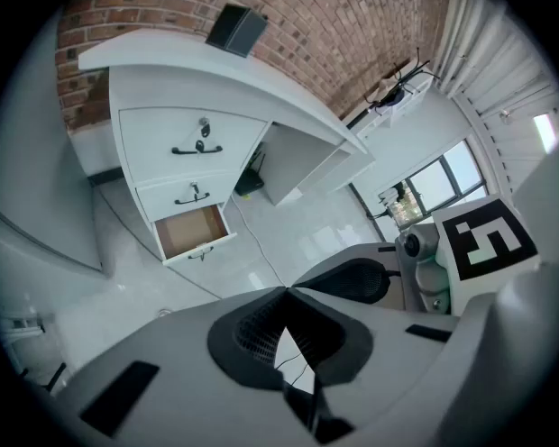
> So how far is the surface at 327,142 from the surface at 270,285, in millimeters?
905 millimeters
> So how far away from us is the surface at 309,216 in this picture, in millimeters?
1330 millimeters
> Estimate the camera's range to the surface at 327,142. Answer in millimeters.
672 millimeters
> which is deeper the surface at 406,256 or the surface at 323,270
the surface at 323,270
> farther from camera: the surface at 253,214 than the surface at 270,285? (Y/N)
Y
